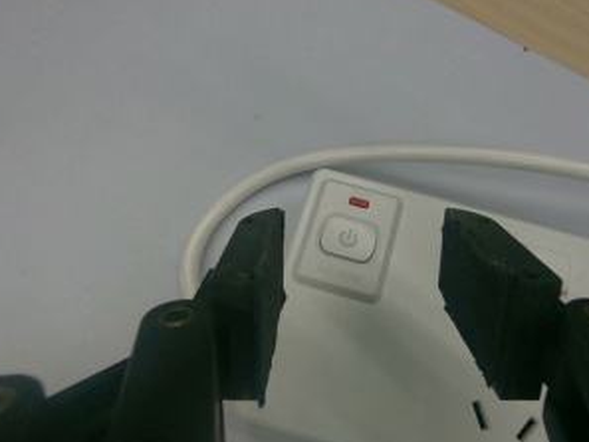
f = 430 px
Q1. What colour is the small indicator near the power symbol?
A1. The small indicator is red.

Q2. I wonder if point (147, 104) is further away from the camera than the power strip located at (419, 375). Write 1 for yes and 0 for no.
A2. 1

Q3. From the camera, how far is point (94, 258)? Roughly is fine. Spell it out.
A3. One hundred seventy-two millimetres.

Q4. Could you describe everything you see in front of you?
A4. Two dark gripper fingers reach in from the lower left and lower right, over a white power strip with a button and socket slots. A white cable curves around the strip on a pale grey surface, and a piece with a light wood look shows in the top right corner.

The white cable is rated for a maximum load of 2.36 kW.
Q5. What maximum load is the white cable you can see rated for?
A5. The white cable is rated for a maximum load of 2.36 kW.

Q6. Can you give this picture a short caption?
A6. A robot's dark gripper hovers over a white power strip on a pale surface.

